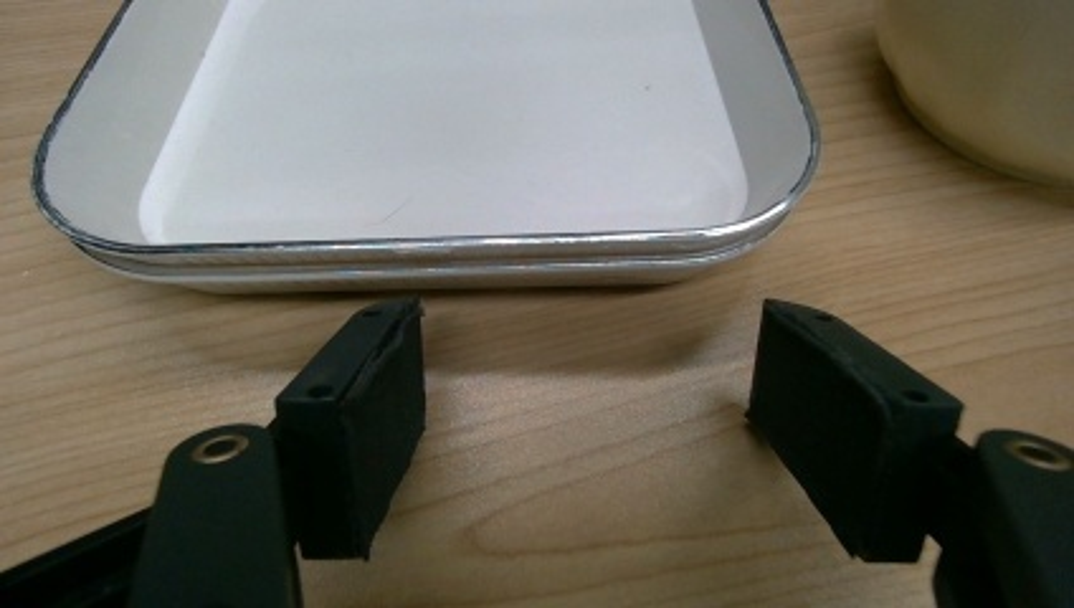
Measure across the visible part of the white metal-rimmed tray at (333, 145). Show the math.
Actual span ~ 15.1 cm
Opposite edges: (41, 145), (816, 145)
Apparent span = 816 - 41 = 775 px
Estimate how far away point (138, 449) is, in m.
0.10
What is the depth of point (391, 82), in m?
0.15
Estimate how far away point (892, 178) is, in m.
0.14
